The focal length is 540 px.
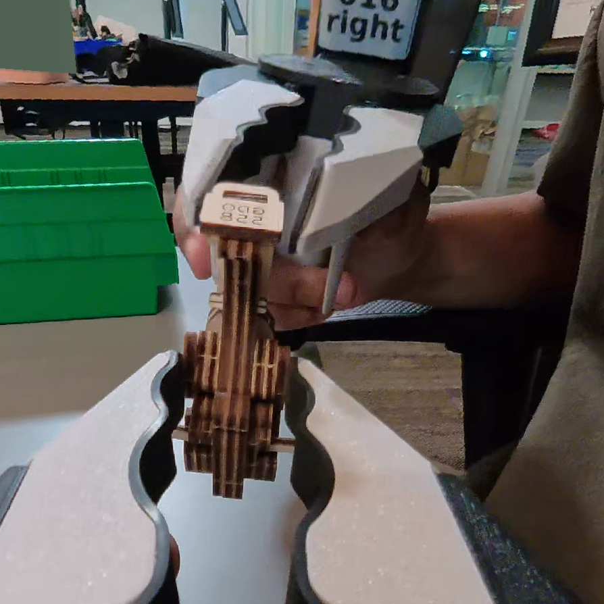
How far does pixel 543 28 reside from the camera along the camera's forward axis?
0.69 m

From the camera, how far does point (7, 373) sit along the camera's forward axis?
1.093 ft

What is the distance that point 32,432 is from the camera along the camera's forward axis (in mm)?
279

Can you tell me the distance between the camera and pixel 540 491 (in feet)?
0.76

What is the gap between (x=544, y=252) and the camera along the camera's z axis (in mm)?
363

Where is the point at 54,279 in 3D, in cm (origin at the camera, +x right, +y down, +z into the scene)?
(-18.6, -1.4, 39.5)

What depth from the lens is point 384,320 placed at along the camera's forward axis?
0.38 m

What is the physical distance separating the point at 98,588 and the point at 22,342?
0.36 metres

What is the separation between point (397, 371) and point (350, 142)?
1.76 metres

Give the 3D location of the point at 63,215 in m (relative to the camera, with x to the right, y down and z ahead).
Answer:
(-0.166, -0.055, 0.375)

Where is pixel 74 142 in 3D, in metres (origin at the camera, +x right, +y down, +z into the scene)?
(-0.225, -0.148, 0.548)

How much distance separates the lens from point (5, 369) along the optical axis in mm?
338

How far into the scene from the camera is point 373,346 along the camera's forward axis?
6.679 feet

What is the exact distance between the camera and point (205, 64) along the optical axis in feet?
5.27
